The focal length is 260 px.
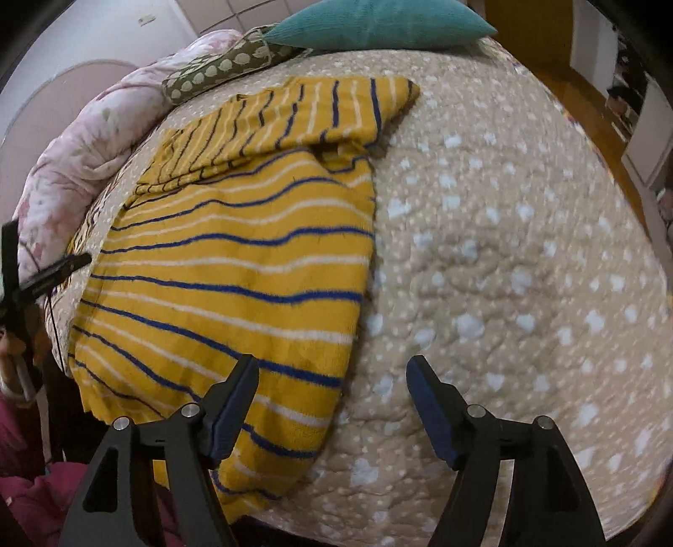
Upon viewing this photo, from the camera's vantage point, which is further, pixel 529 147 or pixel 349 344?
pixel 529 147

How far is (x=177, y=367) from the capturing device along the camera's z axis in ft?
0.491

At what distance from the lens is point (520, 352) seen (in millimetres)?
117

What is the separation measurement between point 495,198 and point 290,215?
150mm

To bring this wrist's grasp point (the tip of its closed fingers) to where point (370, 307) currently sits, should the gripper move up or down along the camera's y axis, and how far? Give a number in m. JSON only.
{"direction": "up", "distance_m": 0.026}

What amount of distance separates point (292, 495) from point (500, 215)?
0.755 ft

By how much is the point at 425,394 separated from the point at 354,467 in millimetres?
72

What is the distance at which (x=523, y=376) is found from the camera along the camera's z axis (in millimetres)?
111

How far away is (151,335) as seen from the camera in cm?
17.3

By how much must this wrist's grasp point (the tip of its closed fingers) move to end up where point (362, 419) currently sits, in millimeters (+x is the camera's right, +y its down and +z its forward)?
(16, 35, 0)

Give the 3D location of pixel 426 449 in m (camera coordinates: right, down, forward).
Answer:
(0.051, 0.086, 0.113)

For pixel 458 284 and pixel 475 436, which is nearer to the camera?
pixel 475 436

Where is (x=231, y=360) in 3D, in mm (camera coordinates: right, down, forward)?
(-65, 45, 153)

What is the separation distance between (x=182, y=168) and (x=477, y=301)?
0.331m

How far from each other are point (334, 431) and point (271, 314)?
79 mm

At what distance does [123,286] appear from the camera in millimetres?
222

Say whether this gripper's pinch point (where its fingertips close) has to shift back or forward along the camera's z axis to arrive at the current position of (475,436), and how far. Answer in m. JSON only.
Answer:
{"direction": "back", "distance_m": 0.071}

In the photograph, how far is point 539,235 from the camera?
134mm

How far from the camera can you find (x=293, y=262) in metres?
0.159

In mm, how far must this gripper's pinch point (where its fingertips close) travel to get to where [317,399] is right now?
23

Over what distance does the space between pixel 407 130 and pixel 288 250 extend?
0.548 feet

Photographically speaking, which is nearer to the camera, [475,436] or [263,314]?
[475,436]

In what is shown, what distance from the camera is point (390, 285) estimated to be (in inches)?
6.02

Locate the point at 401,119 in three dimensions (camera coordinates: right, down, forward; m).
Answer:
(0.071, -0.175, 0.216)

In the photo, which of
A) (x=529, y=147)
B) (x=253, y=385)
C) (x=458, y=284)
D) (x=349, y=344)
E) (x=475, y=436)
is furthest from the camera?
(x=529, y=147)

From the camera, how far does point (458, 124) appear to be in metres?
0.194

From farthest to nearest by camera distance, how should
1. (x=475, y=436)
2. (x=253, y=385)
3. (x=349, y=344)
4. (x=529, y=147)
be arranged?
1. (x=529, y=147)
2. (x=349, y=344)
3. (x=253, y=385)
4. (x=475, y=436)
